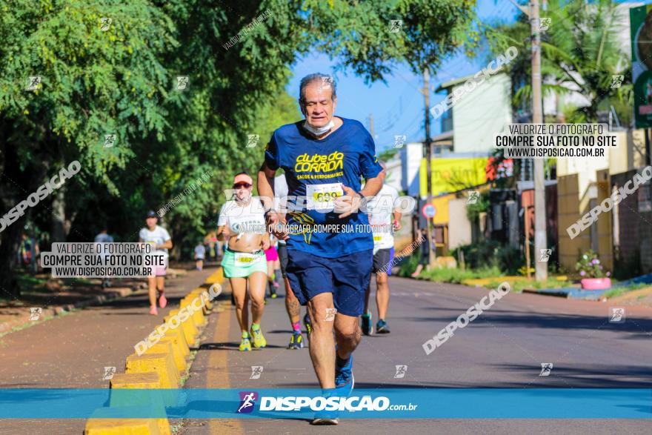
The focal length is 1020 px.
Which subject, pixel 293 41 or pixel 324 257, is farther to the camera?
pixel 293 41

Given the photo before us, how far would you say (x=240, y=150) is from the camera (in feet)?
116

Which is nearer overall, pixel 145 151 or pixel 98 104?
pixel 98 104

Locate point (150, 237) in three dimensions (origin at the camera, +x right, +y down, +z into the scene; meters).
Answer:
(-3.13, 0.36, 18.17)

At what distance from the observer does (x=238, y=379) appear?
8.84m

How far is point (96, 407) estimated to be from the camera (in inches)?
300

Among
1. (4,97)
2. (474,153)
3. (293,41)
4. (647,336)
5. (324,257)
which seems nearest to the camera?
(324,257)

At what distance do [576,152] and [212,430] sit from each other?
86.4 feet

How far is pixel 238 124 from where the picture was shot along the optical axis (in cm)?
2400

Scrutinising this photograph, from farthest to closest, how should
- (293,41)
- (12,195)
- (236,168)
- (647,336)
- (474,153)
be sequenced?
(474,153)
(236,168)
(12,195)
(293,41)
(647,336)

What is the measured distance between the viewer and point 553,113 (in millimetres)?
49250

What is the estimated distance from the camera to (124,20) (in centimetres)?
1502

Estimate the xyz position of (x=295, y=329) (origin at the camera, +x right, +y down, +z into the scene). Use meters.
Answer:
(-0.35, 1.26, 11.48)

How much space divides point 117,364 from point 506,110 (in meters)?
56.2

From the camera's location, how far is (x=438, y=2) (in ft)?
65.4

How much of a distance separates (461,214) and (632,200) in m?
23.1

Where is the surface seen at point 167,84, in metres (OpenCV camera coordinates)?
(-3.07, -2.57, 19.80)

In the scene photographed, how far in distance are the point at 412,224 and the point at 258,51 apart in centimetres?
3939

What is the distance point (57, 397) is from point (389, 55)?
1299 centimetres

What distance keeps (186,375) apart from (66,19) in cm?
694

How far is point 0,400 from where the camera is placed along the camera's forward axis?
26.7 feet

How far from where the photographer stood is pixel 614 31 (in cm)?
3734

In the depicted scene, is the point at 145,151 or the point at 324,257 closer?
the point at 324,257
